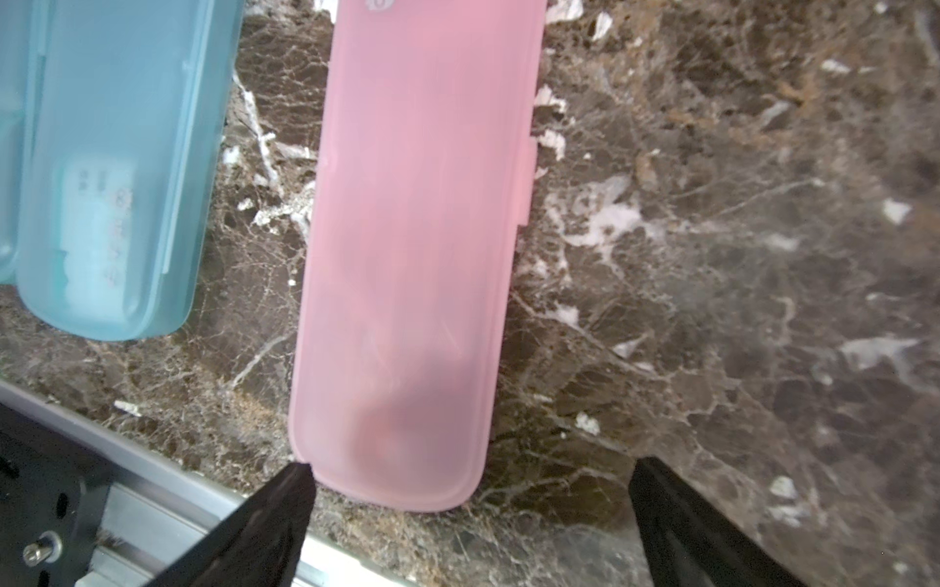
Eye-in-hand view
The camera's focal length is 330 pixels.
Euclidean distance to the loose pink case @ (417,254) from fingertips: 67 millimetres
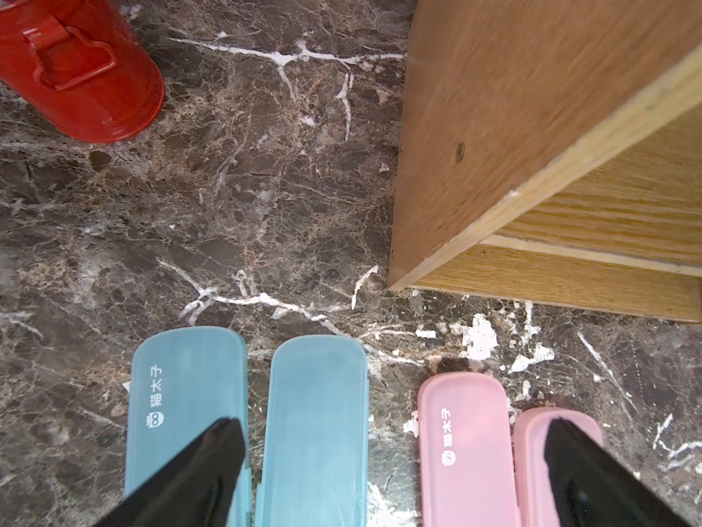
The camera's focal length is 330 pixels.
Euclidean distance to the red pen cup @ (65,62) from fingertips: 284 millimetres
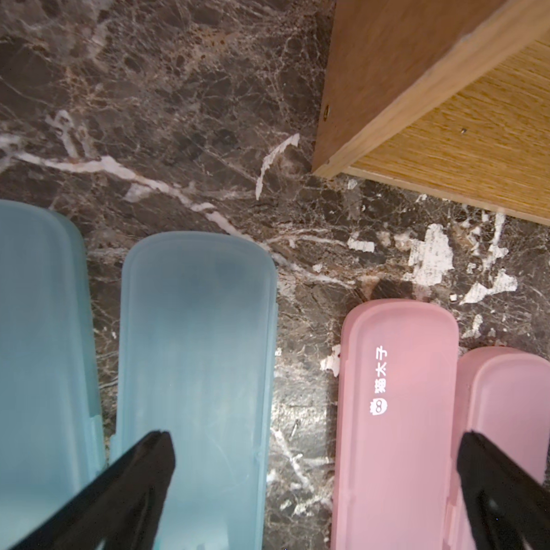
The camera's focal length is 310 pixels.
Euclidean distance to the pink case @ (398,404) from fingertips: 106 millimetres
